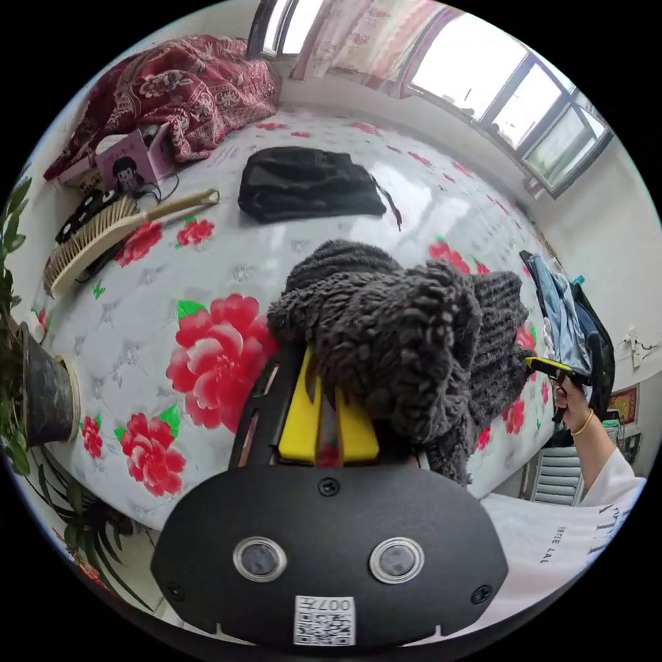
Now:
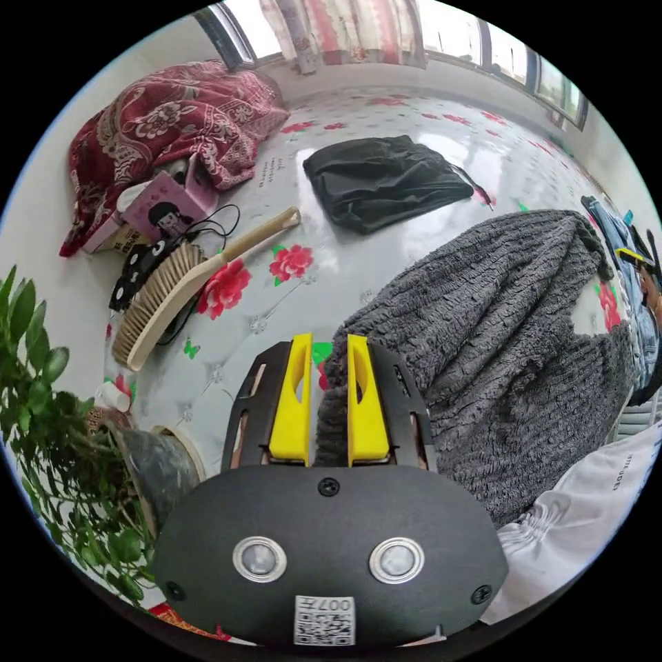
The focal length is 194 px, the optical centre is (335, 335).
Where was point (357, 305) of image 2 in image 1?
[227, 275]
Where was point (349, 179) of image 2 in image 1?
[272, 175]
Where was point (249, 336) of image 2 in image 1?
[141, 285]
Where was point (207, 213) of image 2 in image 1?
[156, 178]
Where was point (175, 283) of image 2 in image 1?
[106, 228]
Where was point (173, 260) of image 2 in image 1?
[113, 208]
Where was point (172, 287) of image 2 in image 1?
[102, 230]
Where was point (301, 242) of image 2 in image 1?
[210, 218]
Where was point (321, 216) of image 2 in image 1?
[236, 201]
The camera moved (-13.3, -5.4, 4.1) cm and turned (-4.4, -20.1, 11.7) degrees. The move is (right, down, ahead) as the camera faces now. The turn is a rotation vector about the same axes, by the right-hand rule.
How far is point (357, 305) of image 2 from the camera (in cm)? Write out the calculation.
In image 1: (227, 275)
Lens distortion: too large to triangulate
Depth ≈ 30.9 cm
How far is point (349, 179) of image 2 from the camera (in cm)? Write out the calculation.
In image 1: (272, 175)
Lens distortion: too large to triangulate
Depth ≈ 34.3 cm
